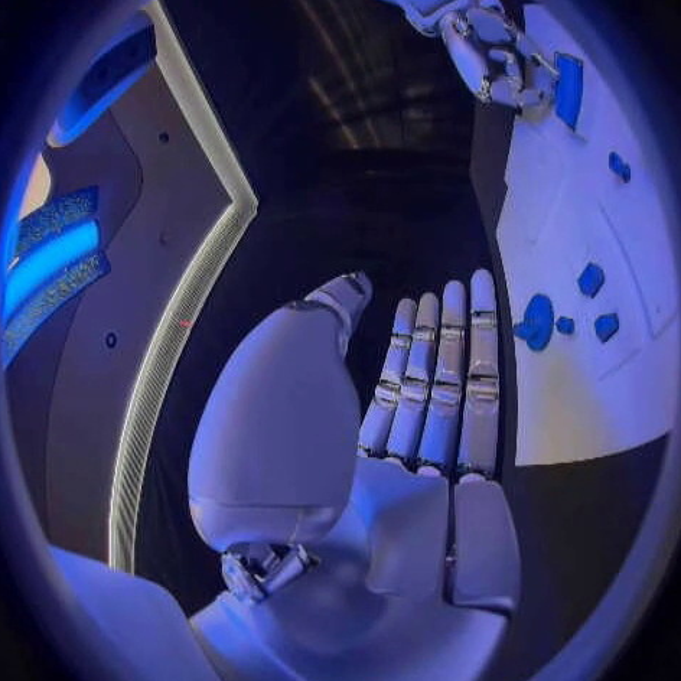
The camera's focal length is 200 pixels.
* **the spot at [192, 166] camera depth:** 111.1 cm
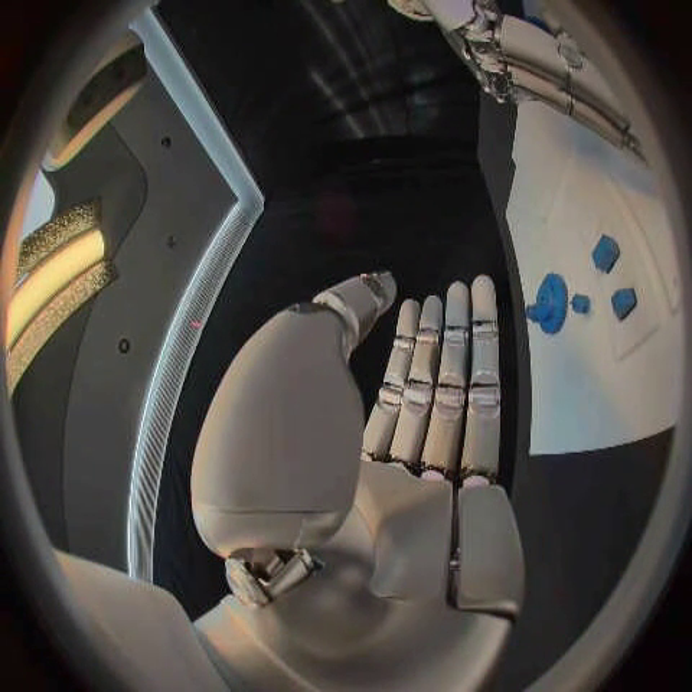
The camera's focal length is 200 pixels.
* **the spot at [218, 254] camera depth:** 136.8 cm
